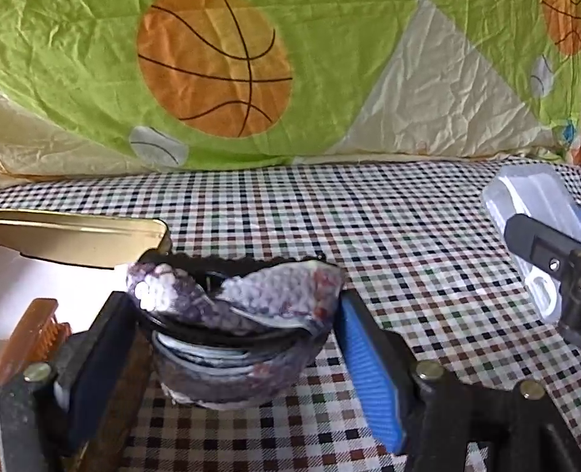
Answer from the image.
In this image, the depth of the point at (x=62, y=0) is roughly 0.25 metres.
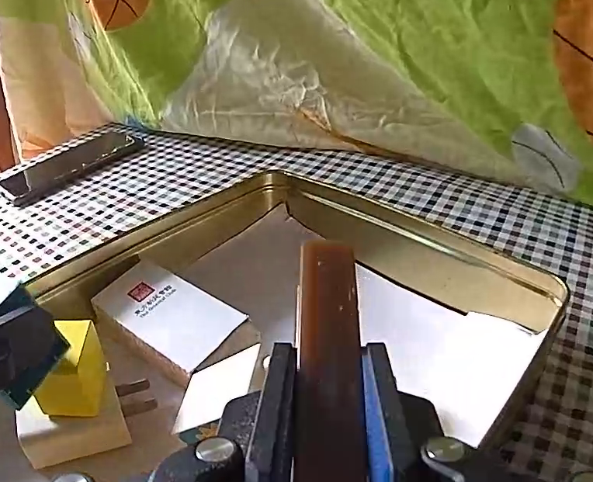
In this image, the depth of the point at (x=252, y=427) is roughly 0.09 metres.
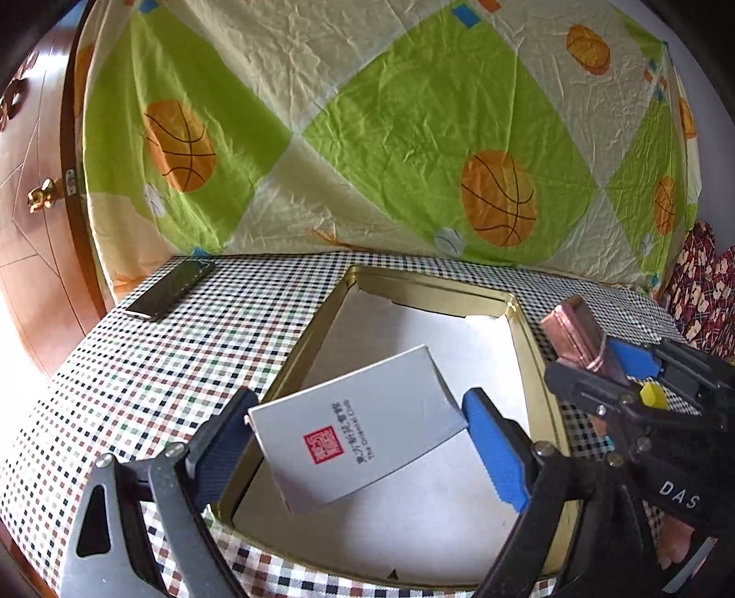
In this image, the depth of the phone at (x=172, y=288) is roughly 0.34 metres.
